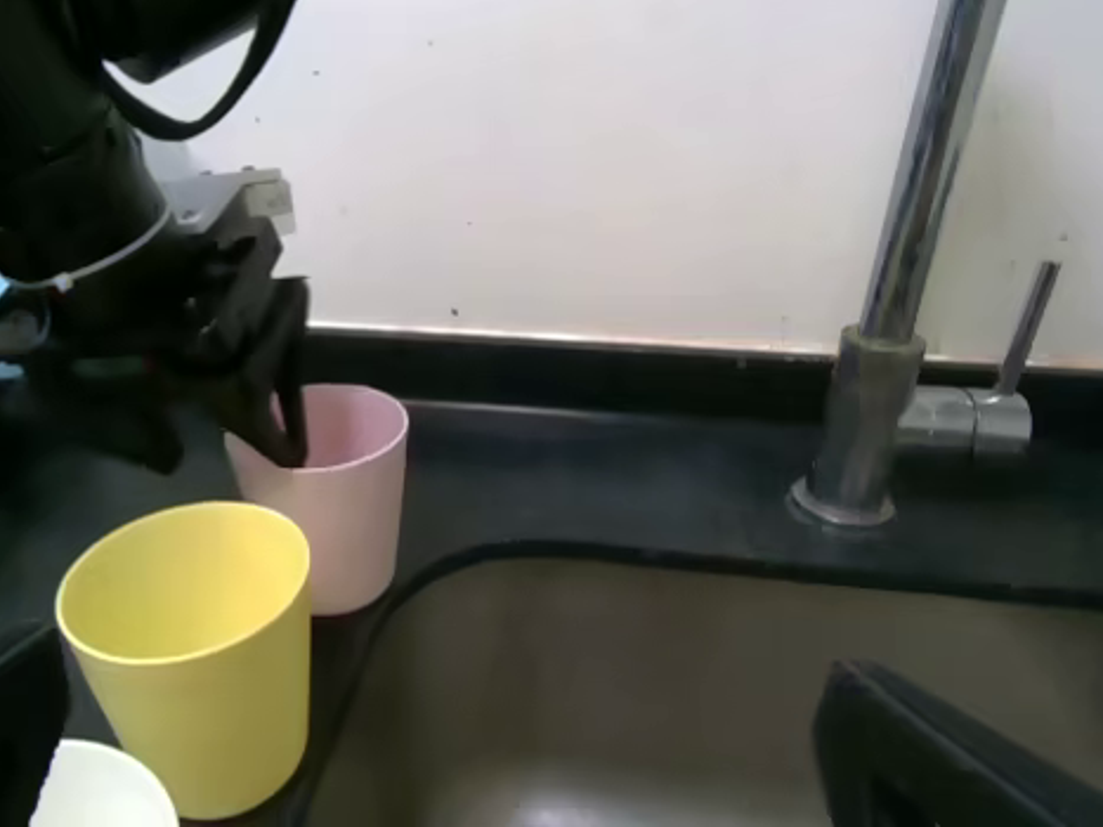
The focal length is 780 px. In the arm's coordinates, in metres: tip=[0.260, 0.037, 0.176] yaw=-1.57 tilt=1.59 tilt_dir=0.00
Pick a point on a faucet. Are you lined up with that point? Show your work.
Faucet: pixel (917, 261)
Spot straight below the gripper: below the image
Gap right in the image ≈ 0.199 m
Gap up in the image ≈ 0.255 m
Image right, in the arm's axes = (cos(yaw), sin(yaw)) = (cos(-1.57), sin(-1.57)) = (0.001, -1.000)
Image up, in the arm's axes = (-sin(yaw), cos(yaw)) = (1.000, 0.001)
Move = gap right × image right + gap up × image up = 0.199 × (0.001, -1.000) + 0.255 × (1.000, 0.001) = (0.255, -0.199) m
Target = tip + move = (0.260, 0.037) + (0.255, -0.199) = (0.515, -0.162) m
Distance to move = √(0.255² + (-0.199)²) = 0.323 m
Lined up (within 0.02 m)? 0.323 ≥ 0.02, so no
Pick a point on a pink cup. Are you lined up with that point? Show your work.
Pink cup: pixel (346, 492)
Spot straight below the gripper: below the image
Gap right in the image ≈ -0.045 m
Gap up in the image ≈ 0.177 m
Image right, in the arm's axes = (cos(yaw), sin(yaw)) = (cos(-1.57), sin(-1.57)) = (0.001, -1.000)
Image up, in the arm's axes = (-sin(yaw), cos(yaw)) = (1.000, 0.001)
Move = gap right × image right + gap up × image up = -0.045 × (0.001, -1.000) + 0.177 × (1.000, 0.001) = (0.177, 0.045) m
Target = tip + move = (0.260, 0.037) + (0.177, 0.045) = (0.437, 0.082) m
Distance to move = √(0.177² + 0.045²) = 0.183 m
Lined up (within 0.02 m)? 0.183 ≥ 0.02, so no
